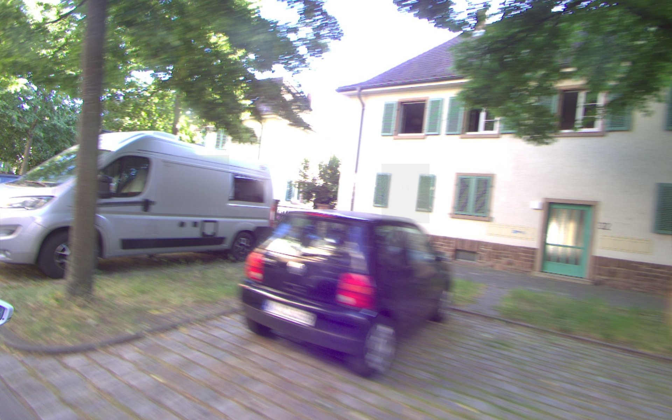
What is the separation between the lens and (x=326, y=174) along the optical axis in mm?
16204

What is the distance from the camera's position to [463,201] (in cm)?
1232

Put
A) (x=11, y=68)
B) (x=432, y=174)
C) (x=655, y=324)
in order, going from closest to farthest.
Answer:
1. (x=11, y=68)
2. (x=655, y=324)
3. (x=432, y=174)

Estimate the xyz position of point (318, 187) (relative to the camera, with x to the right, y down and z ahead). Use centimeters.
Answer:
(-92, -149, 1665)

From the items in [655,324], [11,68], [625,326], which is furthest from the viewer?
[655,324]

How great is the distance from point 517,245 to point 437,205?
2958 millimetres

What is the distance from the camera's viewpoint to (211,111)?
5.10 m

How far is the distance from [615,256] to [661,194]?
6.52ft

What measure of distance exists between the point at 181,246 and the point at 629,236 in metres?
11.9

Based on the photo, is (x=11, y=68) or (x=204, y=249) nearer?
(x=11, y=68)

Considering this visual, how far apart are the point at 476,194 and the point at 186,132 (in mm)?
12019

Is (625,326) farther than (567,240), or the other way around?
(567,240)

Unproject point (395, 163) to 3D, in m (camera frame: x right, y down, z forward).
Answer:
(2.32, -2.14, 13.79)

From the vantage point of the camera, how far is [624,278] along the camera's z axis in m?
9.92

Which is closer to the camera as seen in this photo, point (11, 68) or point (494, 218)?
point (11, 68)

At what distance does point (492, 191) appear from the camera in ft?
38.9

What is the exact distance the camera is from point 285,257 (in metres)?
3.50

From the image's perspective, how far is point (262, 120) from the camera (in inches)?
219

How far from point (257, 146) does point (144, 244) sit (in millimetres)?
2674

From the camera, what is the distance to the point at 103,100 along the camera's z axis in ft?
12.3

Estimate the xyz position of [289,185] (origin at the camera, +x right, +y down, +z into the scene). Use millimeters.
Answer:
(-3051, -2060, 21998)

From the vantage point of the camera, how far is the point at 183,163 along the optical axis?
6.68m

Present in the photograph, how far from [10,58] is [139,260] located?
391 centimetres
